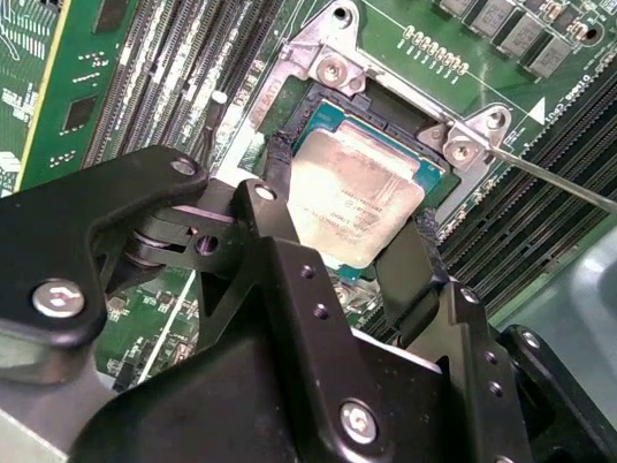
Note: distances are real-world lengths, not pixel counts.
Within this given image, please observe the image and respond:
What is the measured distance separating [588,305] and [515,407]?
9.6 centimetres

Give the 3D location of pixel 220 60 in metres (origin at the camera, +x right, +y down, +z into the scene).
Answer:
(-0.025, -0.049, 0.131)

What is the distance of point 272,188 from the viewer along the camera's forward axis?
0.116 metres

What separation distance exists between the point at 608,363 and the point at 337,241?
3.67 inches

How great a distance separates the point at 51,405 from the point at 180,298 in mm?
131

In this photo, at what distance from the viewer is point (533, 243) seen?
0.531 ft

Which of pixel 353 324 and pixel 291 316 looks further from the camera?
pixel 353 324

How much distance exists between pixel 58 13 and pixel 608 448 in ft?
0.558

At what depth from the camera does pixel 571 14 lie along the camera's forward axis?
0.122 m

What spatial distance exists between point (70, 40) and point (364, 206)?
0.091 m

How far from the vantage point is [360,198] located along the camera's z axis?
0.472 ft

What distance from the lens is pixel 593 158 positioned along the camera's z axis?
0.142 metres

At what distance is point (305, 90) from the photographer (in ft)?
0.448

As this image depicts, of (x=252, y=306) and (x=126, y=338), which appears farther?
(x=126, y=338)

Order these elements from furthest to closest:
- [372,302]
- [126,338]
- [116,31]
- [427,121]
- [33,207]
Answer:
[126,338] → [372,302] → [427,121] → [116,31] → [33,207]

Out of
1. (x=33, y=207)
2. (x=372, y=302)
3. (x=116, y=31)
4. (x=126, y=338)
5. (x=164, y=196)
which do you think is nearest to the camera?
(x=33, y=207)

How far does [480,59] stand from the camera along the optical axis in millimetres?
130

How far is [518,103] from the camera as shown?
0.447 feet

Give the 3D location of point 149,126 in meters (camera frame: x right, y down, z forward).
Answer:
(-0.050, -0.033, 0.142)

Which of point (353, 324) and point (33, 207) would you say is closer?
point (33, 207)

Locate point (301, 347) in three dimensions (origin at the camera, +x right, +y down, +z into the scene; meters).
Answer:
(-0.001, 0.017, 0.068)

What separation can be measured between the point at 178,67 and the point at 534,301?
0.500 ft

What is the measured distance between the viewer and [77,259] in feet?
0.224
